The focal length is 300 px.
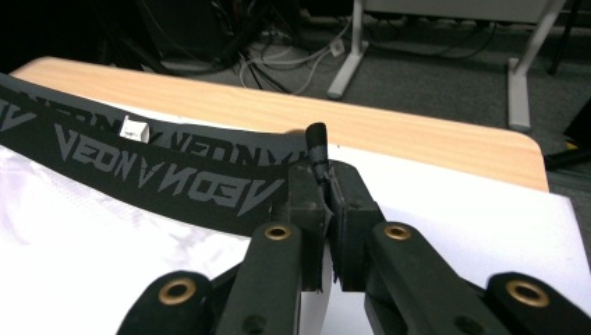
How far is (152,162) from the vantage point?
0.170 meters

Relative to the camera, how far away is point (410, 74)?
147.4cm

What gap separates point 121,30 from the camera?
1.338m

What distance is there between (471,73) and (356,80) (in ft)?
1.787

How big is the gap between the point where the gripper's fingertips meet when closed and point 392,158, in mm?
196

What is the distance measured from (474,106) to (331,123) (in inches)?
46.43

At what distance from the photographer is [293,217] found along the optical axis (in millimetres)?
78

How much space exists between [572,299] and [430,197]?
109 mm

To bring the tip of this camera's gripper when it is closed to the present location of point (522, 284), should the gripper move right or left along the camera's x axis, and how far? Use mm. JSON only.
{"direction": "right", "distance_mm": 35}

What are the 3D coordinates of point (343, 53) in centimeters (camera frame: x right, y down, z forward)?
(26.5, -61.4, 164.2)

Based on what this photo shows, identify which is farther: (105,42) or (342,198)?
(105,42)

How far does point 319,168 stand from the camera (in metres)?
0.106

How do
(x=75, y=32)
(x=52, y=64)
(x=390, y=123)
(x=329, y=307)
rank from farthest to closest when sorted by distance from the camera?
(x=75, y=32), (x=52, y=64), (x=390, y=123), (x=329, y=307)

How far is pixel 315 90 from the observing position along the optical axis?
4.803ft

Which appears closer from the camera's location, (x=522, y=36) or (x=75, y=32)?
(x=75, y=32)

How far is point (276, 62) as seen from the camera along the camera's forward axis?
165.9 cm

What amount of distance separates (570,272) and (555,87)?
1.510 meters

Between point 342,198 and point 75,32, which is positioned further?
point 75,32

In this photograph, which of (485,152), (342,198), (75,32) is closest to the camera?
(342,198)

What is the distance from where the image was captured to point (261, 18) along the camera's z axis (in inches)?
71.66

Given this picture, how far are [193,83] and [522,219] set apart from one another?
0.433m

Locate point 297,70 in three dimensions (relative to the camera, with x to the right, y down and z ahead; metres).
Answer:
(0.014, -0.504, 1.585)

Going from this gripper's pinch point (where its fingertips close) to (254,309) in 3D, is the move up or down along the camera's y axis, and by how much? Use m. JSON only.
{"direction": "down", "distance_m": 0.017}

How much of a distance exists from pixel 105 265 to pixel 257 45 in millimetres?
1753

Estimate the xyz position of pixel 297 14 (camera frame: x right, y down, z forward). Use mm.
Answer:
(14, -777, 1542)

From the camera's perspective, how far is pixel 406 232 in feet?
0.237

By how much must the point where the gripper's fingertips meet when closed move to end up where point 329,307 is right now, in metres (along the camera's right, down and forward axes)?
(0.015, 0.090, 0.095)
